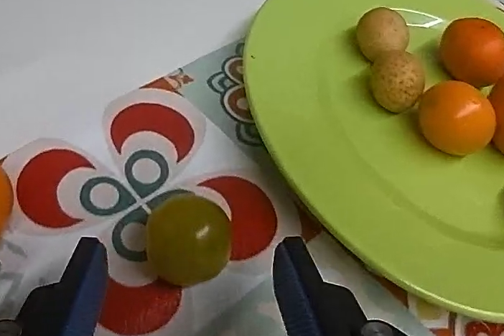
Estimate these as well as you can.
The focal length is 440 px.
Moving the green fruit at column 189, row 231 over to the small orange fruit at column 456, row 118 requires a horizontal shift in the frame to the right.
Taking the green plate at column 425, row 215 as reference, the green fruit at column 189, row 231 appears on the left side in the photo.
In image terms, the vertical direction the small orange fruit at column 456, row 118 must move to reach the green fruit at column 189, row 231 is down.
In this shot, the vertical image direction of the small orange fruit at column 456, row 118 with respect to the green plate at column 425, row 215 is up.
